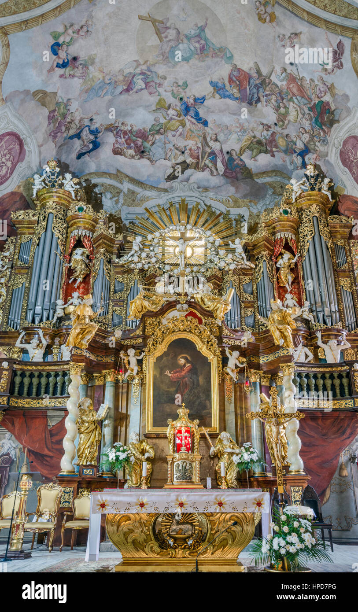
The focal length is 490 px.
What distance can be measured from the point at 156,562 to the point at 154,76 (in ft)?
42.6

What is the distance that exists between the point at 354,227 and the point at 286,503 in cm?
832

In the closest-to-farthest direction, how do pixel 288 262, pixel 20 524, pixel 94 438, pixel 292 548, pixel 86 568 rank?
pixel 292 548
pixel 86 568
pixel 20 524
pixel 94 438
pixel 288 262

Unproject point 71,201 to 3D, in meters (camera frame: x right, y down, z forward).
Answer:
(-3.27, -3.18, 14.88)

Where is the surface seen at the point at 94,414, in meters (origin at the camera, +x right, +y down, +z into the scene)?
(-1.97, 2.50, 11.27)

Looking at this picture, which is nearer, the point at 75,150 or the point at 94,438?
the point at 94,438

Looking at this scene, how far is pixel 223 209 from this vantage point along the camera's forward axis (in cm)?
1557

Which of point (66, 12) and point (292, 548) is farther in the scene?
point (66, 12)

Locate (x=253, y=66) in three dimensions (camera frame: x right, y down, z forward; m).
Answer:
(2.16, -6.93, 14.06)

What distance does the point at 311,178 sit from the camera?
14.5 meters

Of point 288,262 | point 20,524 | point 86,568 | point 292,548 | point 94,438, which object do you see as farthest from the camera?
point 288,262

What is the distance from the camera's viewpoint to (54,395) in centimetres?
1224

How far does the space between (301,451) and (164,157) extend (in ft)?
32.0

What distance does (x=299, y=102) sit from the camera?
14156 millimetres

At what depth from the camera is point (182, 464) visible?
10.6 m

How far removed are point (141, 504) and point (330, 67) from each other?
11.8 metres

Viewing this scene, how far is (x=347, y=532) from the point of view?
11133mm

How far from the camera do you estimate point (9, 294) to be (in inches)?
543

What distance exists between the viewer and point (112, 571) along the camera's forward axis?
7.23m

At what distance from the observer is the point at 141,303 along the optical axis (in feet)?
40.0

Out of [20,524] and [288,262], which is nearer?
[20,524]

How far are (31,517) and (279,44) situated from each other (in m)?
13.8

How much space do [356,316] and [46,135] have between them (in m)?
10.4
